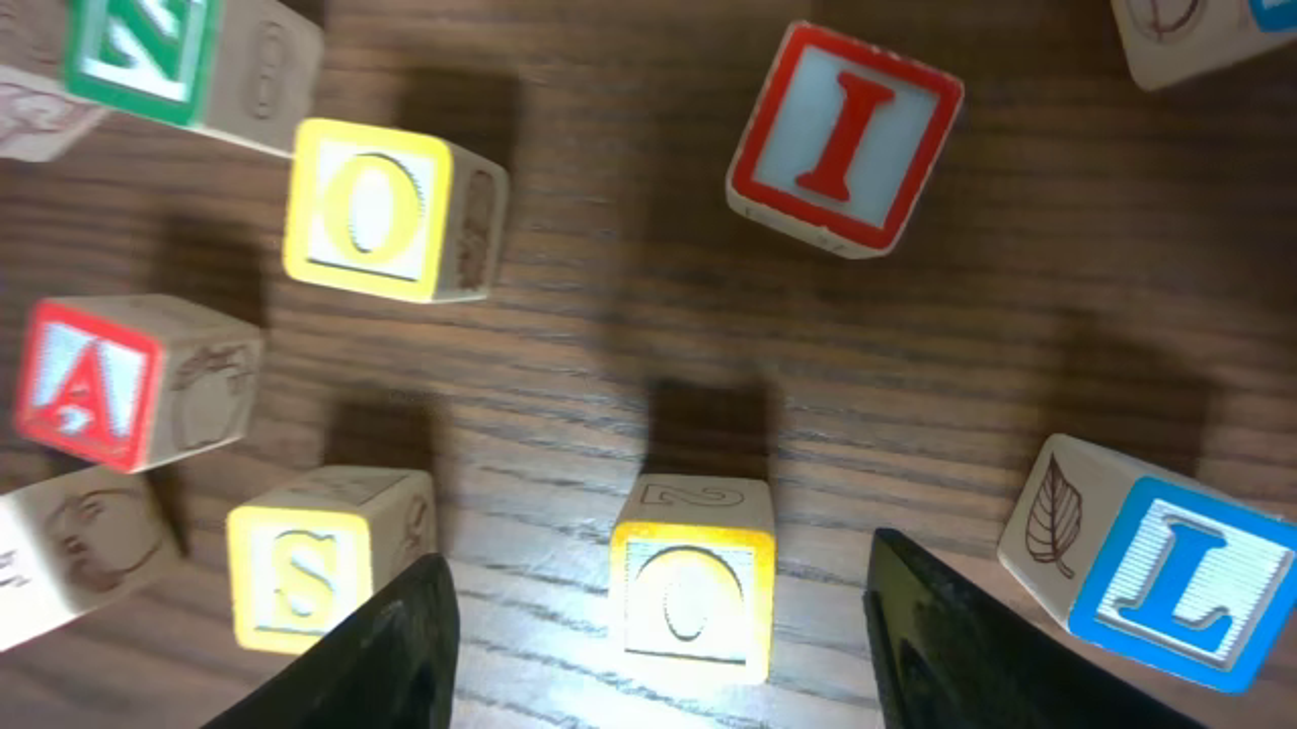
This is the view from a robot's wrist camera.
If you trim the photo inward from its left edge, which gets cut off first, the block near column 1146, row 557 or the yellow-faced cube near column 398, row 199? the yellow-faced cube
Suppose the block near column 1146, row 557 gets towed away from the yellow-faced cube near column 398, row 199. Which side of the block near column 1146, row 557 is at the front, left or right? right
